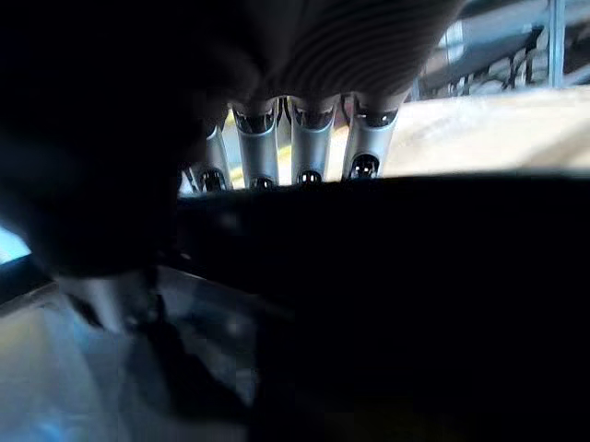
[request] how far away is the spot at column 17, row 336 from the camera in this shot
[reply] I'd say 13.5 cm.
[request] What distance is the dark housing at column 415, row 276 from the camera at?
[reply] Its depth is about 8.5 cm.
[request] Depth estimate for the spot at column 159, row 281, please.
[reply] That's 9.7 cm.
